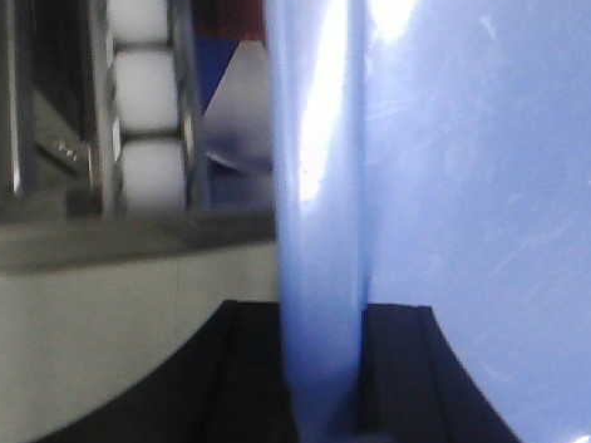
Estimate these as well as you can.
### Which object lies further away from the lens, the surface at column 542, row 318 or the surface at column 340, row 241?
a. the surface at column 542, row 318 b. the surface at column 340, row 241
a. the surface at column 542, row 318

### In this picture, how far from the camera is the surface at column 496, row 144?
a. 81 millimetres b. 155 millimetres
b. 155 millimetres

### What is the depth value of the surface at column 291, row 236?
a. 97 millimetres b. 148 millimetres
a. 97 millimetres

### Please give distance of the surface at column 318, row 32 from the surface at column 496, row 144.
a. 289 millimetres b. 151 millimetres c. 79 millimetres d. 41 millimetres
c. 79 millimetres

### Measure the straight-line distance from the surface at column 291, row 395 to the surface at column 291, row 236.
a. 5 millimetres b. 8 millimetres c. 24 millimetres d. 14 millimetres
c. 24 millimetres

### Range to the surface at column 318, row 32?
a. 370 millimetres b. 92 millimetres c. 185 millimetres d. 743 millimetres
b. 92 millimetres

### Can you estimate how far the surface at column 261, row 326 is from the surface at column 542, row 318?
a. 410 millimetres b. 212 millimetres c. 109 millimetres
c. 109 millimetres

